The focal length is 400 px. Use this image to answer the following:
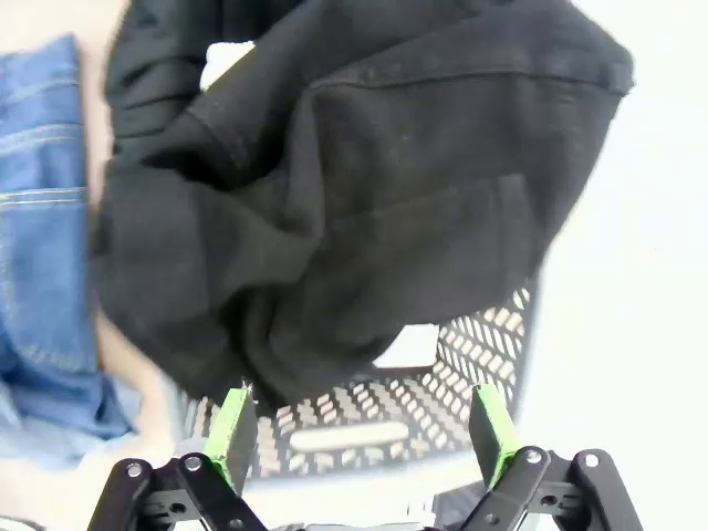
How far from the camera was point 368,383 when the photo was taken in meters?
0.321

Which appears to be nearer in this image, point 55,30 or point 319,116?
point 319,116

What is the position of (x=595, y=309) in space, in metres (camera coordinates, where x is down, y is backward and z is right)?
(0.052, -0.431, 0.302)

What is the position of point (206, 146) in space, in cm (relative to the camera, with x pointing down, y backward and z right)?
(-4.7, -14.5, -5.7)

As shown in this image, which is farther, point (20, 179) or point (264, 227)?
point (20, 179)

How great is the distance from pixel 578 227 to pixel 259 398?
0.375 metres

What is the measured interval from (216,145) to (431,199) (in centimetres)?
9.4

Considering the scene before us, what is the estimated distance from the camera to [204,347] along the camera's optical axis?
0.564ft

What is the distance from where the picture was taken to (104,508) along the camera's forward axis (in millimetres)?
71

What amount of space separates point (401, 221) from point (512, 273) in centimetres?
5.6

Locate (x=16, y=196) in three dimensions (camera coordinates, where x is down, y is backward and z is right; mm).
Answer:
(-47, -193, -222)

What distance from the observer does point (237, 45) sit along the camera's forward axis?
0.513 ft

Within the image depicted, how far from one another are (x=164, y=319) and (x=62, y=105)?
7.85 inches

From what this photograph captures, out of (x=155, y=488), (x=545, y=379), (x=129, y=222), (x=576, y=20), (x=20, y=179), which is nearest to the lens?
(x=155, y=488)

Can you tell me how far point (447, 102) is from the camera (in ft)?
0.513

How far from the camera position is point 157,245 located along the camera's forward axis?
123mm

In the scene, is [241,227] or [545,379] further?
[545,379]

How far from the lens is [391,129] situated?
0.538ft

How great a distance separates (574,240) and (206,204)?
1.314 feet

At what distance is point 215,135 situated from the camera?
144 millimetres

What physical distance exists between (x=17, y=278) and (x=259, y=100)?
0.207 m

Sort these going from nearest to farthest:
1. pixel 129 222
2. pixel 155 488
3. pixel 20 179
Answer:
pixel 155 488
pixel 129 222
pixel 20 179

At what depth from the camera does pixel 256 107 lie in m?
0.151
